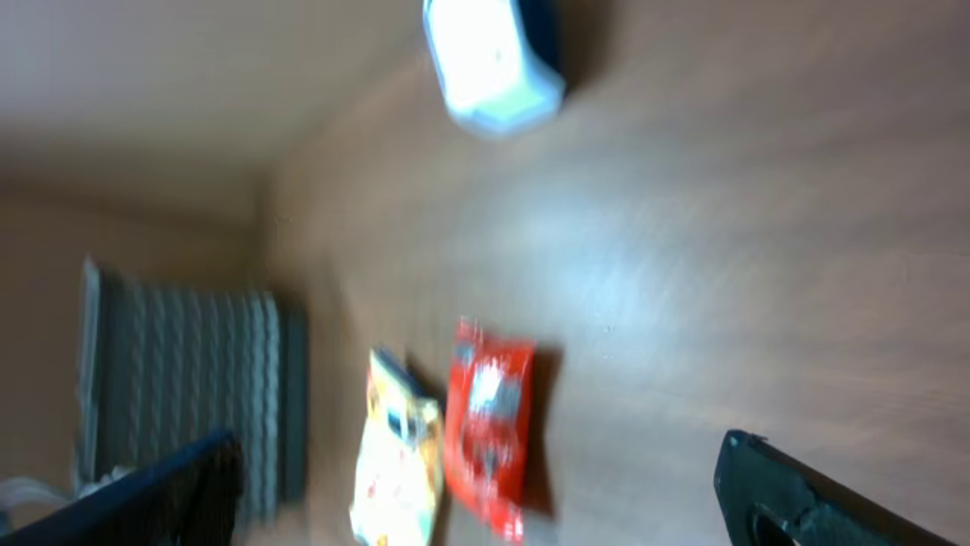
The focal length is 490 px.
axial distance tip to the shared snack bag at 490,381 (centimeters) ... 24.9
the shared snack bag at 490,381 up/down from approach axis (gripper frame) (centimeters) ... down: 17.1
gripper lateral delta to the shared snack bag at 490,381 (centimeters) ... right: 0.6
